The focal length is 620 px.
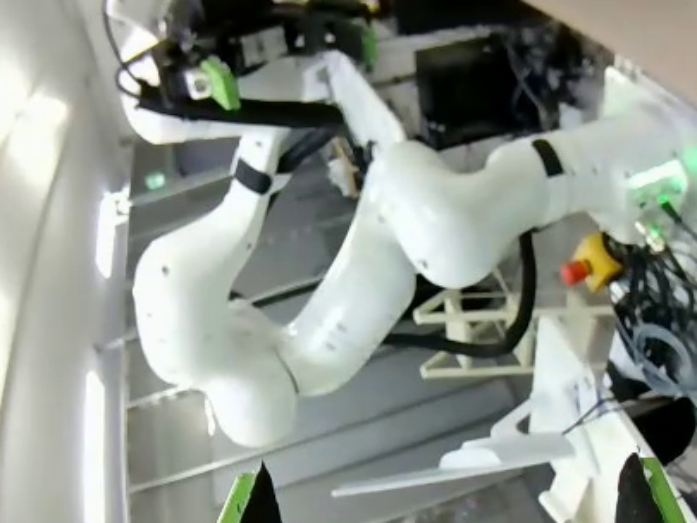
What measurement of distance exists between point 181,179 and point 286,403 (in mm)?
4936

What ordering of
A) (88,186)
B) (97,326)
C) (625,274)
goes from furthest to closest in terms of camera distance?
1. (88,186)
2. (97,326)
3. (625,274)

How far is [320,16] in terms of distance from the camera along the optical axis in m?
0.407

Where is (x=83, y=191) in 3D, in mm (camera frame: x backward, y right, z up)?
(-4198, -1873, 516)

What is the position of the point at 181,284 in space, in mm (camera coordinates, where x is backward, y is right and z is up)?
(-695, -188, -24)

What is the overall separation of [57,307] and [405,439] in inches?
79.66

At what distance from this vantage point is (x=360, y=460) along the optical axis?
129.25 inches

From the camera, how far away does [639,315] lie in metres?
0.929

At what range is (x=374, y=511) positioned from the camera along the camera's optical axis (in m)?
3.072

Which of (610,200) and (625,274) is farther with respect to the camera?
(625,274)

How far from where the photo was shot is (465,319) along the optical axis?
232.5 centimetres

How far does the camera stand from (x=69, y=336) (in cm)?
318.0

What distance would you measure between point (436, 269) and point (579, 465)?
60.1 centimetres

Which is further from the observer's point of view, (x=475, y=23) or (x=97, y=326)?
(x=97, y=326)

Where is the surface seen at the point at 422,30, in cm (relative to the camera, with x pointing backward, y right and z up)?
(-173.5, 20.4, 67.1)

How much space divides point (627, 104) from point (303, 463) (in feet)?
9.442

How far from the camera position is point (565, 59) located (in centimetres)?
233.4

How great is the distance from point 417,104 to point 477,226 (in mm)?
2326

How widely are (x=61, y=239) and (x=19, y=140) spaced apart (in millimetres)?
646

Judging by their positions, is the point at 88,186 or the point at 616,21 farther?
the point at 88,186

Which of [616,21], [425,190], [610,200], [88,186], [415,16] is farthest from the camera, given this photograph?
[88,186]

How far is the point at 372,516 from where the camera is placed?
3.051 metres

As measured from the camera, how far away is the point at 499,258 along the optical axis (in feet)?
2.363
